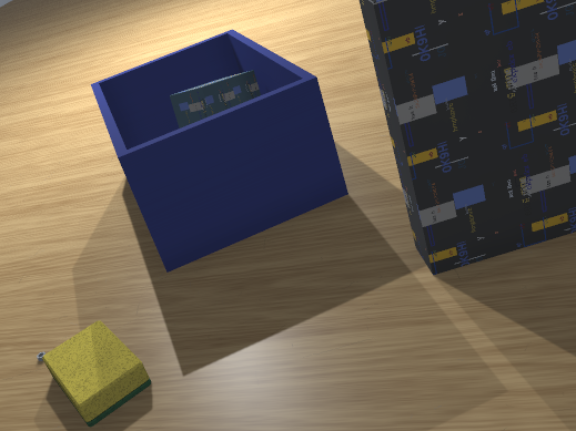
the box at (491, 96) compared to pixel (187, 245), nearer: the box at (491, 96)
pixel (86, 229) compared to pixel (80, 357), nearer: pixel (80, 357)
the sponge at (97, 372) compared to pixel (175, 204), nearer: the sponge at (97, 372)
